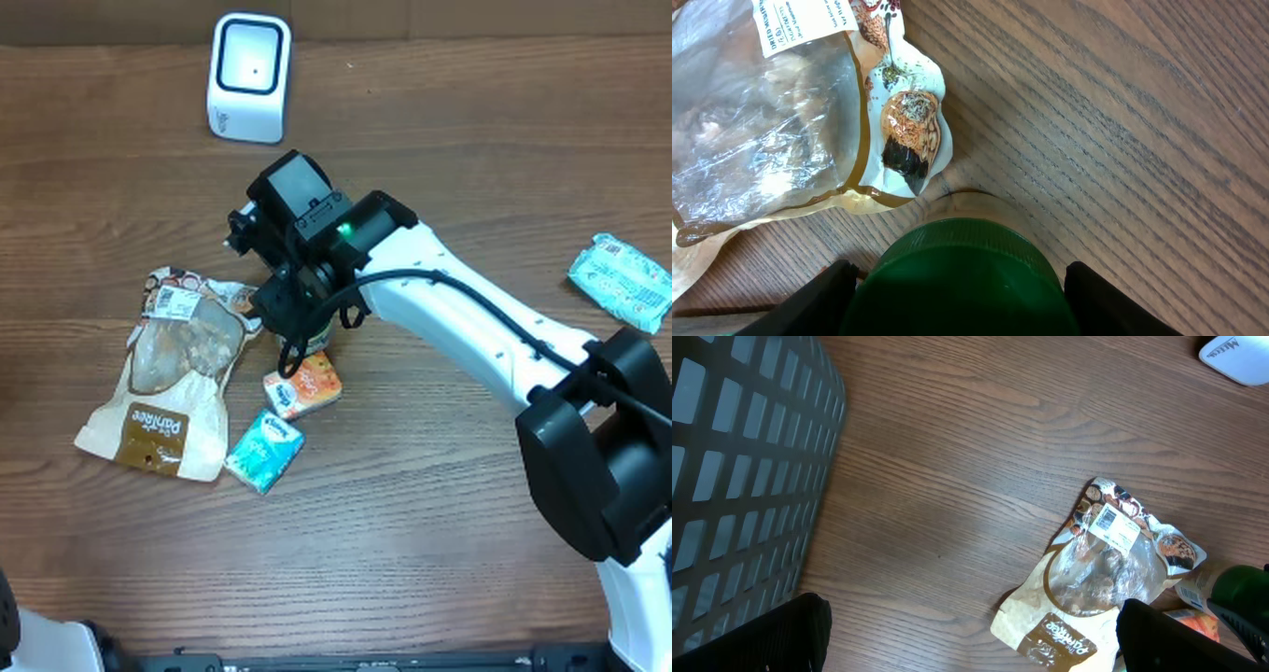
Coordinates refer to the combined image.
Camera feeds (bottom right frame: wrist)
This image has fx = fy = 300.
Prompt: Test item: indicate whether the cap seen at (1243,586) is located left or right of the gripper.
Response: Right.

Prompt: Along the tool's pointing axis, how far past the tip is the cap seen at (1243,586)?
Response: Something like 6.4 inches.

